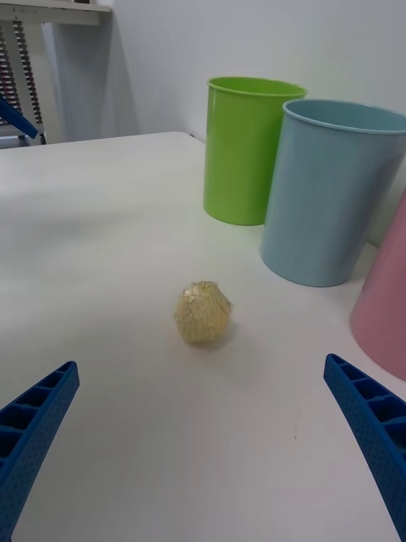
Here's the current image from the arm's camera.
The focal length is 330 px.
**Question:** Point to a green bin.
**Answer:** x=245, y=151

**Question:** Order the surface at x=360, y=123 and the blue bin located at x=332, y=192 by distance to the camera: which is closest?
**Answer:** the blue bin located at x=332, y=192

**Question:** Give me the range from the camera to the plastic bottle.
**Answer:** not found

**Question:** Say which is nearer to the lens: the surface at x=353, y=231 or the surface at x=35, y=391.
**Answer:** the surface at x=35, y=391

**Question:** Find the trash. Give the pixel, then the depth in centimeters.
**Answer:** x=204, y=312, 34.6 cm

